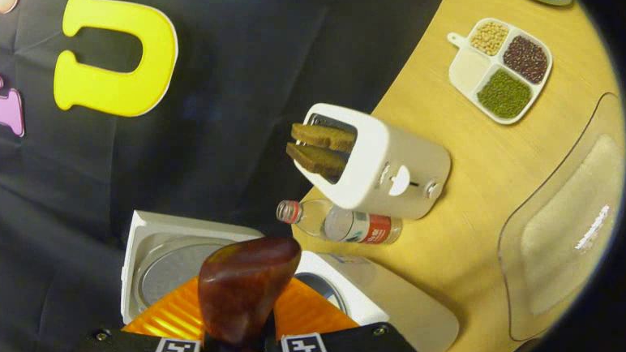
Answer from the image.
- Depth reading at the surface at x=136, y=225? A rough figure will do. Tell me briefly.
- I'd say 25 centimeters.
- What is the true 3D distance from the surface at x=313, y=100 to the surface at x=205, y=166? A rough figure will do. Tell me briefly.
- Roughly 31 centimeters.
- Is the surface at x=412, y=94 less than 20 centimeters away from where the picture was taken?
- No
